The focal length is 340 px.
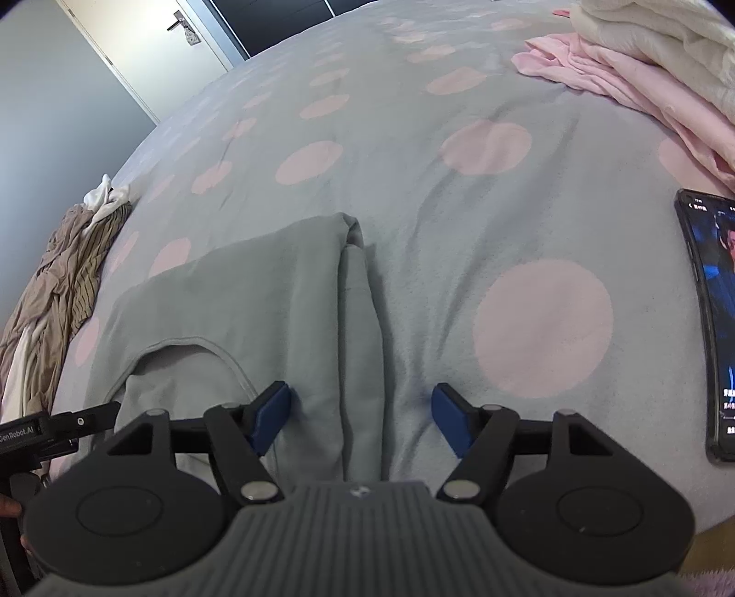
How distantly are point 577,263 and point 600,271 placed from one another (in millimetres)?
13

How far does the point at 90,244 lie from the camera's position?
0.447 meters

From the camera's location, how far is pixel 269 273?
0.573 feet

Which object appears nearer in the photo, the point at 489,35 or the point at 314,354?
the point at 314,354

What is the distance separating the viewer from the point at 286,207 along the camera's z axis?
28.1 centimetres

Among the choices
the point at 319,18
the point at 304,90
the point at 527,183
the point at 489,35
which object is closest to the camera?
the point at 527,183

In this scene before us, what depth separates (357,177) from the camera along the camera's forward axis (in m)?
0.263

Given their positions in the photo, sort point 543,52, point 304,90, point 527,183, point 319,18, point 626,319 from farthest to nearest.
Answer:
1. point 319,18
2. point 304,90
3. point 543,52
4. point 527,183
5. point 626,319

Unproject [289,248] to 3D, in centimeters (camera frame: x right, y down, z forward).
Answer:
(-3.8, -3.2, 17.3)

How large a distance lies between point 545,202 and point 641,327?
94mm

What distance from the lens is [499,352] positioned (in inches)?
5.83

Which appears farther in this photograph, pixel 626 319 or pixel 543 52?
pixel 543 52

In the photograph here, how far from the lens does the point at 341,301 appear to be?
157mm

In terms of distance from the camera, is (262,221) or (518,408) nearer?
(518,408)

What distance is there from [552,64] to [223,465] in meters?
0.396

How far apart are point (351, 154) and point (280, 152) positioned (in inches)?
4.44

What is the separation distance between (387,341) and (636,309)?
0.128 meters

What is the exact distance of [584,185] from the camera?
173 millimetres

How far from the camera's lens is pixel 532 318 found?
0.149 m

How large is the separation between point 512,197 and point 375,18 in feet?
3.107

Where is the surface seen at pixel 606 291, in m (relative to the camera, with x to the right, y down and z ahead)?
(0.118, -0.009, 0.138)

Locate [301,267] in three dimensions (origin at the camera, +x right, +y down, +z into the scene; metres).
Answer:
(-0.030, -0.021, 0.165)

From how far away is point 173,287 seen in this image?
210 mm
